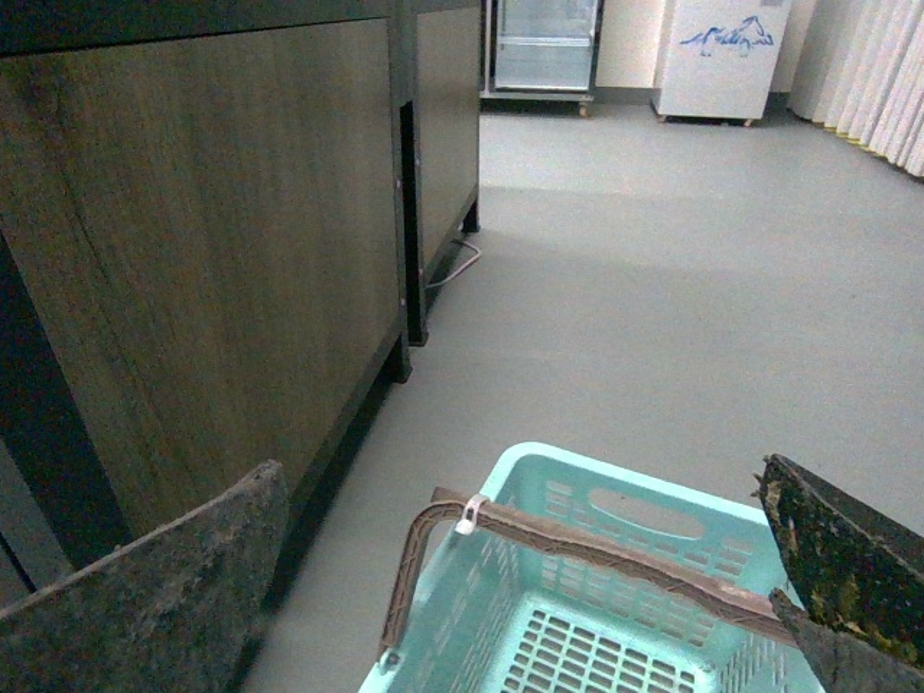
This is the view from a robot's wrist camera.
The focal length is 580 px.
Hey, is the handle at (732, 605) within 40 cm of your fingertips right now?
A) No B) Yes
B)
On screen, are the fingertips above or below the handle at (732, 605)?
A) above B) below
A)
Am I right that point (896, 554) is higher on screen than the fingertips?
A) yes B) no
B)
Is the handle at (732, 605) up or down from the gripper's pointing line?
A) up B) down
B)
